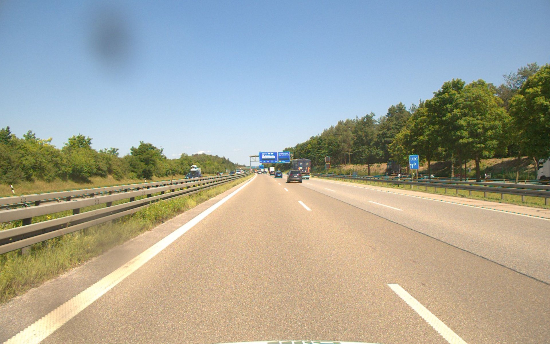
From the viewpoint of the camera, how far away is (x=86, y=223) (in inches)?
360

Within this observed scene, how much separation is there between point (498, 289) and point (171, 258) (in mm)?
5051

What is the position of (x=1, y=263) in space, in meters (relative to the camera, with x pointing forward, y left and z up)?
(5.72, 3.44, -1.11)

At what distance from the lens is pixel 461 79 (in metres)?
52.1

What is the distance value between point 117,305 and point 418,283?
12.7ft

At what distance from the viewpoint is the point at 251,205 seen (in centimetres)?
1995

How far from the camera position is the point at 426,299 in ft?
18.3

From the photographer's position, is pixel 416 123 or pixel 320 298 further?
pixel 416 123

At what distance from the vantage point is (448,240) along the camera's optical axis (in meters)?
10.3

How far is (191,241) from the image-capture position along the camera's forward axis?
9984 millimetres

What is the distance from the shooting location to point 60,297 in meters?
5.43

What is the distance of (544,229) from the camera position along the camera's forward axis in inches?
488

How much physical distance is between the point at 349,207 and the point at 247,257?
11725 mm

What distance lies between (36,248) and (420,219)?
1109 cm

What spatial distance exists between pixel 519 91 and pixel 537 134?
12.2 feet

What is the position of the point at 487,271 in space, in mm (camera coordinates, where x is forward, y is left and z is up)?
(7015, -3154, -1484)

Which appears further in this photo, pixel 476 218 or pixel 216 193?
pixel 216 193

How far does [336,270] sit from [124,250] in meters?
4.12

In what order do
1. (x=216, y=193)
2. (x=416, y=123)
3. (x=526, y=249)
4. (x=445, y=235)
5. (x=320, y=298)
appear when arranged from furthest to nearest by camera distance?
(x=416, y=123) → (x=216, y=193) → (x=445, y=235) → (x=526, y=249) → (x=320, y=298)

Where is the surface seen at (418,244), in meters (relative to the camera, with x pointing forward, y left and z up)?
(9.68, -2.91, -1.50)

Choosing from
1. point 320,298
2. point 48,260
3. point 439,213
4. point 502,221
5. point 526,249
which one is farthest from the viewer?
point 439,213

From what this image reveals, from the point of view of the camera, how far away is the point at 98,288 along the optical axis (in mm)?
5906

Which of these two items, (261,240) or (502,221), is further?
(502,221)
